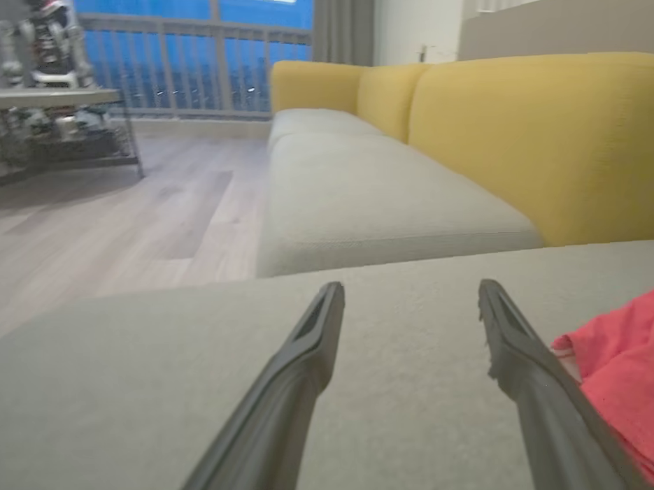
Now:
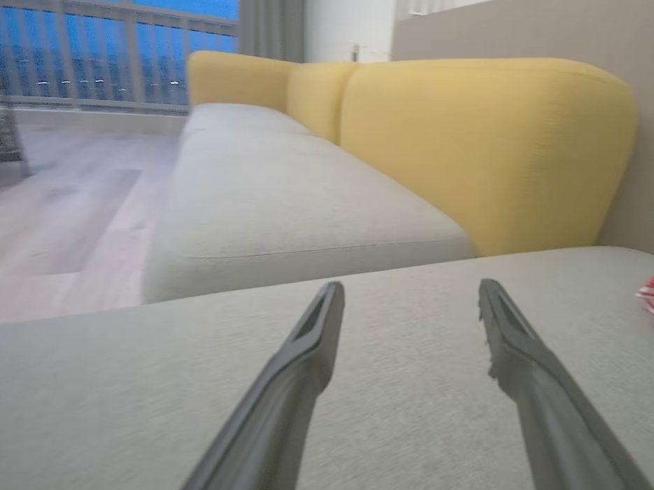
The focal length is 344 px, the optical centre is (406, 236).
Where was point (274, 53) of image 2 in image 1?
[345, 58]
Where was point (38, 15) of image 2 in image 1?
[144, 36]
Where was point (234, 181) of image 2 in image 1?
[324, 179]
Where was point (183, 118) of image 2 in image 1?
[267, 123]
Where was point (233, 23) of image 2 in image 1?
[307, 32]
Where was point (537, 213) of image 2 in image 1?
[608, 206]
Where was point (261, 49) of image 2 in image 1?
[333, 55]
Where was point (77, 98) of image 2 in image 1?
[176, 108]
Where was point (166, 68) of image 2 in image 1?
[250, 77]
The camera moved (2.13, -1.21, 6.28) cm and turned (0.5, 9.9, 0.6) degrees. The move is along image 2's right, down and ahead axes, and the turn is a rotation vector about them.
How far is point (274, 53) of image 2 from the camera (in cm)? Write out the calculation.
Match in image 1: (345, 58)
Lens distortion: small
With the camera's turn undone = (345, 58) rotated by (-0.5, -9.9, -0.6) degrees = (280, 54)
Parallax in x = 280 - 274 = 6 px, too small to triangulate
Estimated depth ~ 291.8 cm
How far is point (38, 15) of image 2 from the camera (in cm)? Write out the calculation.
Match in image 1: (144, 36)
Lens distortion: too large to triangulate
Estimated depth ~ 223.0 cm
